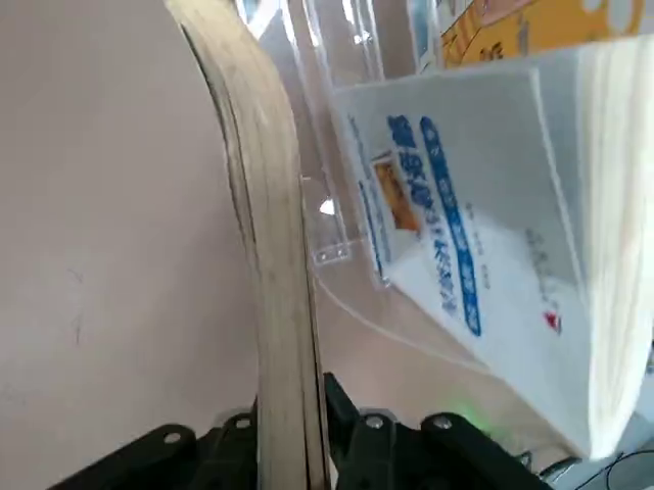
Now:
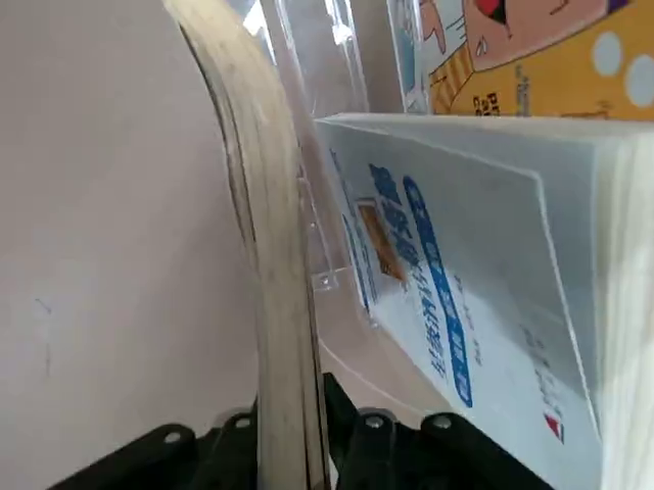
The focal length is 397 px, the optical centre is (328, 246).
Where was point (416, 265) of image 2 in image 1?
[429, 208]
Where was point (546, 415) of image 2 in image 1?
[545, 314]
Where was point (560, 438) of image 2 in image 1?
[557, 330]
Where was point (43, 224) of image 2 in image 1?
[77, 196]
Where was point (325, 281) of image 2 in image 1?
[339, 251]
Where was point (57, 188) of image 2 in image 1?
[91, 162]
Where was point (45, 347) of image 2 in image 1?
[76, 315]
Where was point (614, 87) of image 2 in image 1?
[598, 19]
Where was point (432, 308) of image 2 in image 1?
[444, 247]
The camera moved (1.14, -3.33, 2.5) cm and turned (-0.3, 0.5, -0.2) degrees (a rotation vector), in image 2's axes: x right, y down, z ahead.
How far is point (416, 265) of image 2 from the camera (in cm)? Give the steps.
In image 1: (429, 208)
Lens distortion: small
Without the rotation = (429, 208) rotated by (0.3, -0.5, 0.2) degrees = (426, 206)
Shift in y = 206 - 265 = -59 px
Pixels from centre = 206 - 246 = -40 px
Depth = (focal length × move down - pixels from centre × move ahead) / shift = (397 × (-3.33) - (-40) × 2.5) / (-59) = (-1322.01 - (-100)) / (-59) = -1222.01 / (-59) = 20.7 cm
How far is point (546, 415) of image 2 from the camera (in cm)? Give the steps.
In image 1: (545, 314)
Lens distortion: small
Without the rotation = (545, 314) rotated by (0.3, -0.5, 0.2) degrees = (540, 312)
Shift in y = 312 - 415 = -103 px
Pixels from centre = 312 - 246 = 66 px
Depth = (focal length × move down - pixels from centre × move ahead) / shift = (397 × (-3.33) - 66 × 2.5) / (-103) = (-1322.01 - 165) / (-103) = -1487.01 / (-103) = 14.4 cm
